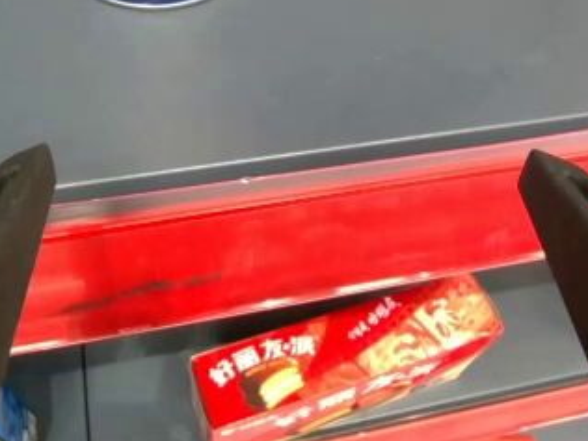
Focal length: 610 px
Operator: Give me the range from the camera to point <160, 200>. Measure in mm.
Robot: 166
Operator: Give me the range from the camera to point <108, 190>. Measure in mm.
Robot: 164
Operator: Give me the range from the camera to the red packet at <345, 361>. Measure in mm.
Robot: 447
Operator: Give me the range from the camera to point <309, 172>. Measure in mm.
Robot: 175
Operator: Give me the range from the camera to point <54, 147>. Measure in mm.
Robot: 168
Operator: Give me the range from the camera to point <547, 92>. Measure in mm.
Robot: 196
